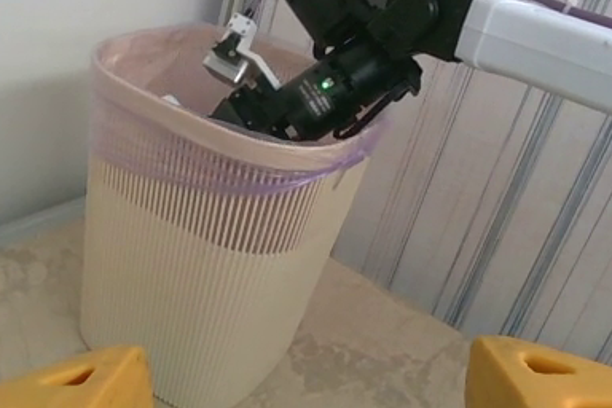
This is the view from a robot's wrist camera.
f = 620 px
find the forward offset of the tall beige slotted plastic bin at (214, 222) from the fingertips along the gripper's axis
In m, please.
0.338
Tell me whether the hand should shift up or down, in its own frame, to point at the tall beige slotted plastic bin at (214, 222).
down
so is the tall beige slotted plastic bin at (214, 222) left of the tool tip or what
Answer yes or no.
yes
